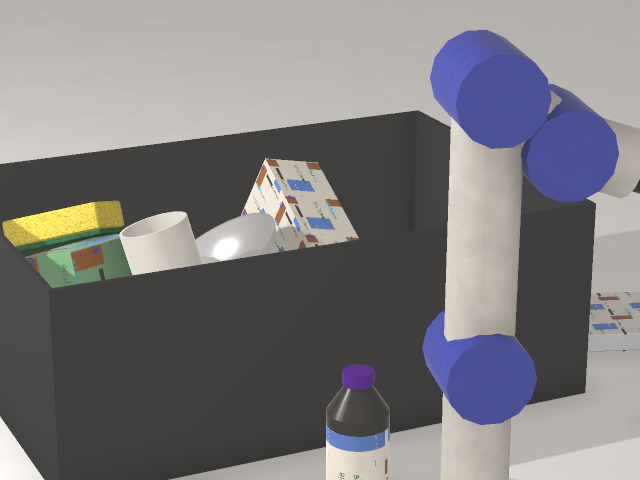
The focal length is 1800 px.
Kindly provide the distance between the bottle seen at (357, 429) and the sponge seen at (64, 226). Looks like 0.44 metres.
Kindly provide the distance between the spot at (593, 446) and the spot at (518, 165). Looks like 0.47 metres.
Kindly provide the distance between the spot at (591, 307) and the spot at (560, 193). Looks like 0.68 metres.
